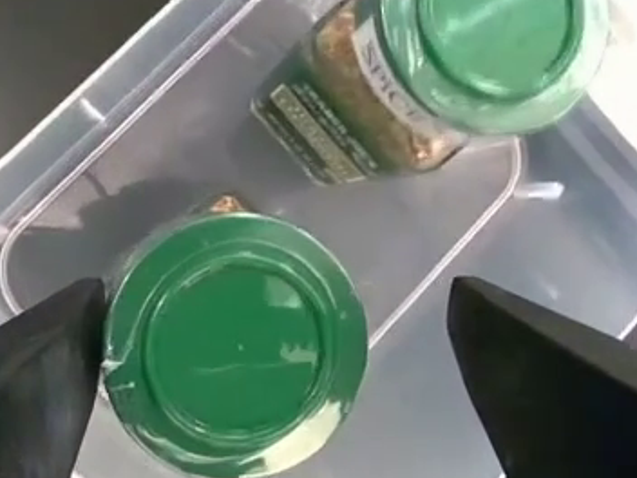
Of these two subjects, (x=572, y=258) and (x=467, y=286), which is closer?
(x=467, y=286)

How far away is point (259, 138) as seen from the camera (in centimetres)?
20.7

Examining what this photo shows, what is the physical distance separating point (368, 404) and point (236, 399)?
0.138 meters

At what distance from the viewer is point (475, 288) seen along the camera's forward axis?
0.340ft

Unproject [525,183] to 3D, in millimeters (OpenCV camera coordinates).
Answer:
(77, -21, 234)

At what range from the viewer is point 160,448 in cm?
9.5

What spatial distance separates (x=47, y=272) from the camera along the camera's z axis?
0.617 feet

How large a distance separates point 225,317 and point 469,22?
0.066 meters

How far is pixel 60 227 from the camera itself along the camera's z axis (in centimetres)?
18.9

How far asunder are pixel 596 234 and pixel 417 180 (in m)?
0.070

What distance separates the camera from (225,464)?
0.317 feet

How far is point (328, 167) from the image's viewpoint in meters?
0.181

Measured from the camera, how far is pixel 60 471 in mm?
82

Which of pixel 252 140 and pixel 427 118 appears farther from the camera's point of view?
pixel 252 140

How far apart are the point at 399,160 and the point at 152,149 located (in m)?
0.096

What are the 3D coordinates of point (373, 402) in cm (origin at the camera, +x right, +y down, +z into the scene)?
(1.9, 6.0, 22.7)

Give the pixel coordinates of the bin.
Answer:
[601, 230]
